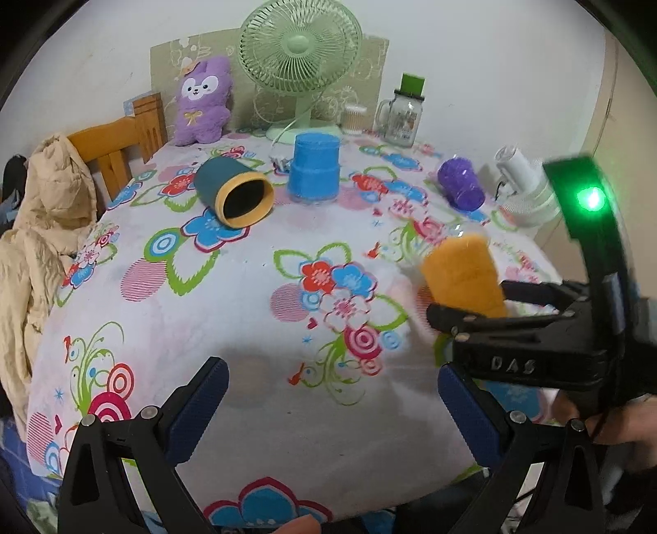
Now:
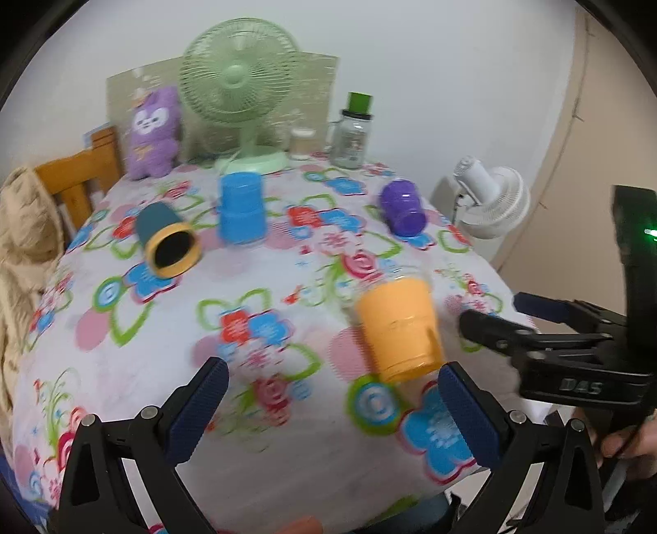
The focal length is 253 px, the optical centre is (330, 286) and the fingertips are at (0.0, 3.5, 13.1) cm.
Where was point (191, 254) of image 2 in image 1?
[264, 205]
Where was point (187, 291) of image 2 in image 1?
[260, 240]
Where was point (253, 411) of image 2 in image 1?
[343, 361]
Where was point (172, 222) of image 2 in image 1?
[245, 170]
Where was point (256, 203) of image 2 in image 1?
[333, 161]
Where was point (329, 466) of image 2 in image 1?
[423, 418]
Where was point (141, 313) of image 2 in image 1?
[205, 261]
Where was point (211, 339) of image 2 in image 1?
[291, 288]
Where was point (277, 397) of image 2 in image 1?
[368, 346]
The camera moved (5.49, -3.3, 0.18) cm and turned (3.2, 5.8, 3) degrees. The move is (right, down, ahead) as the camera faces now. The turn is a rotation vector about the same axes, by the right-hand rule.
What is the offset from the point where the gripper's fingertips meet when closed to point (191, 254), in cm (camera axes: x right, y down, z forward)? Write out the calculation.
In image 1: (264, 205)
Lens distortion: too large to triangulate
Estimated depth ~ 26.7 cm
Right of the camera ~ -16.6 cm
Down from the camera ~ -3.9 cm
Offset = (right, down, depth) - fingertips = (-16.6, -3.9, 26.7) - (0.0, 3.5, 13.1) = (-16.6, -7.4, 13.6) cm
Is that point where the fingertips would close? no
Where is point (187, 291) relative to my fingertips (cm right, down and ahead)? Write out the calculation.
In image 1: (260, 240)
Lens distortion: too large to triangulate
Estimated depth ~ 24.1 cm
Right of the camera ~ -15.5 cm
Down from the camera ~ 0.4 cm
Offset = (right, down, depth) - fingertips = (-15.5, 0.4, 24.1) - (0.0, 3.5, 13.1) = (-15.5, -3.1, 11.0) cm
Is that point where the fingertips would close? no
